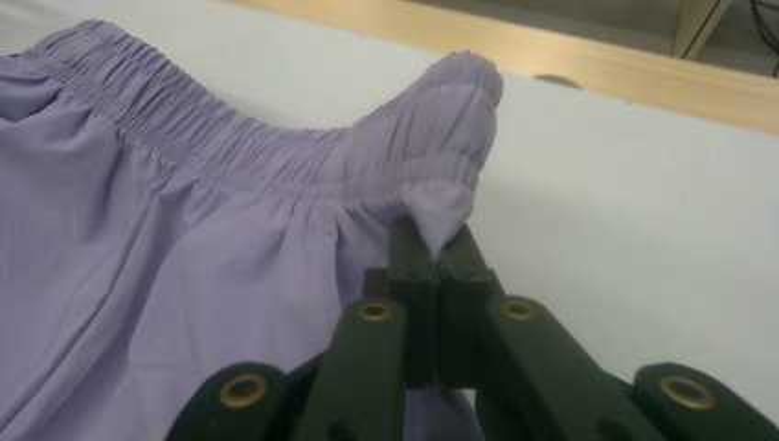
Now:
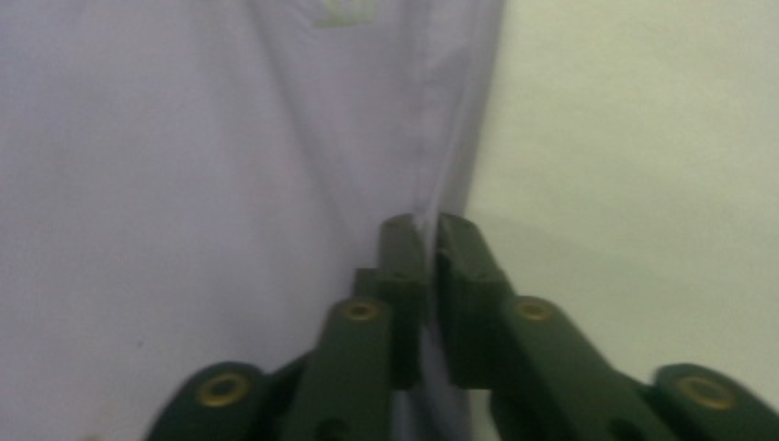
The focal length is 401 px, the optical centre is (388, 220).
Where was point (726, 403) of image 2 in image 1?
on the gripper
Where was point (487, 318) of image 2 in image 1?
on the gripper
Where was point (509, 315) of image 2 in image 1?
on the gripper
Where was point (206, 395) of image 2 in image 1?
on the gripper
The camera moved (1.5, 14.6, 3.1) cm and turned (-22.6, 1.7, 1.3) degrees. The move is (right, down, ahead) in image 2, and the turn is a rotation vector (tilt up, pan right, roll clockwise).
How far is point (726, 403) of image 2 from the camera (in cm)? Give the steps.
Match in image 1: it moves with the camera, so can't triangulate
Depth by eye: about 5.1 cm
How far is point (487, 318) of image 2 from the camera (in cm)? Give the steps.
Match in image 1: it moves with the camera, so can't triangulate
Depth by eye: about 7.4 cm
